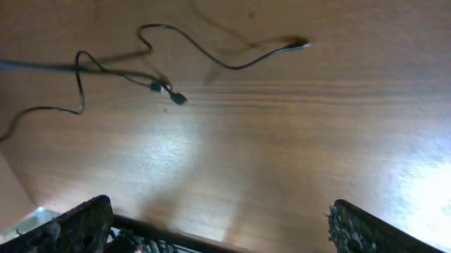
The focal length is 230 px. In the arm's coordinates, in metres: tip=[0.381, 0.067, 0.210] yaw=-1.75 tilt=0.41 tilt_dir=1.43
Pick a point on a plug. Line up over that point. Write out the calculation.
Plug: at (177, 98)
Spot straight below the gripper: (297, 84)
Offset right in the image ≈ -0.177 m
Offset up in the image ≈ -0.042 m
Image right, in the arm's axes = (cos(yaw), sin(yaw)) = (cos(-1.75), sin(-1.75)) = (-0.178, -0.984)
Image up, in the arm's axes = (-sin(yaw), cos(yaw)) = (0.984, -0.178)
Move = offset right × image right + offset up × image up = -0.177 × (-0.178, -0.984) + (-0.042) × (0.984, -0.178) = (-0.010, 0.182) m
Target = tip + move = (0.381, 0.067) + (-0.010, 0.182) = (0.371, 0.249) m
Distance to move = √((-0.010)² + 0.182²) = 0.182 m
Lined up to begin with (within 0.02 m)? 0.182 ≥ 0.02, so no
